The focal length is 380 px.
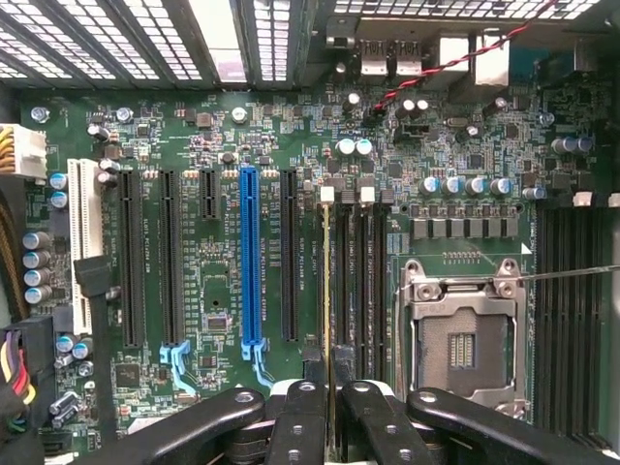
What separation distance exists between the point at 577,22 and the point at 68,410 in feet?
1.039

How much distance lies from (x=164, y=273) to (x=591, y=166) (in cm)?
24.7

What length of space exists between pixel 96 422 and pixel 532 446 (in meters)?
0.212

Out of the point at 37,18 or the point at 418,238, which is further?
the point at 418,238

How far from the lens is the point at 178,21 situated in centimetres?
13.4

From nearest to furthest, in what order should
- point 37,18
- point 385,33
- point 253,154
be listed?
1. point 37,18
2. point 385,33
3. point 253,154

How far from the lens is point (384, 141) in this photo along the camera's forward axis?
209mm

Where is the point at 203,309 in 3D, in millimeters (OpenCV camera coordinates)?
(-57, 39, 205)

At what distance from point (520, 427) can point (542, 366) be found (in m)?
0.161

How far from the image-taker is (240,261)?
20.6 centimetres

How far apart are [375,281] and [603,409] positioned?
15.9cm

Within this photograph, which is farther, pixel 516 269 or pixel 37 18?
pixel 516 269

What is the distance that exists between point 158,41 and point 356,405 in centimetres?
14.8

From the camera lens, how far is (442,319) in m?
0.211

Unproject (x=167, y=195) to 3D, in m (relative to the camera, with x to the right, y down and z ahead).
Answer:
(-0.072, -0.021, 0.193)

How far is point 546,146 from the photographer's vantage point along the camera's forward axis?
0.216 meters

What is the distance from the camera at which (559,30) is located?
182 millimetres

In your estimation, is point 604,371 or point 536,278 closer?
point 536,278

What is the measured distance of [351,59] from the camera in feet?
0.647

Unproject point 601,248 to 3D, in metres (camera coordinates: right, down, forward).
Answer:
(0.170, 0.006, 0.220)

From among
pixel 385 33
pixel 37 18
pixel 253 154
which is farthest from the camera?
pixel 253 154

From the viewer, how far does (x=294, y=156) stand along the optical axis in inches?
8.09

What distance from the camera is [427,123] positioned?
0.652 feet
